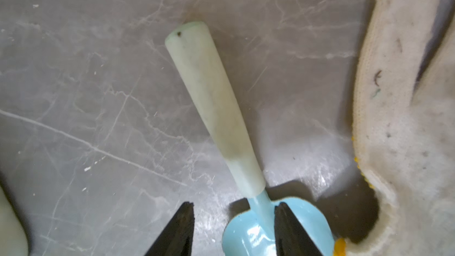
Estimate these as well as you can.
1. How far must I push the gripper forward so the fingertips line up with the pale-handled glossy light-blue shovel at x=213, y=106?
32 mm
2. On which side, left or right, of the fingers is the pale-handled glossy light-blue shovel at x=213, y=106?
left
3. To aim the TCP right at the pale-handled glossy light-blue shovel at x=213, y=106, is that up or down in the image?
up
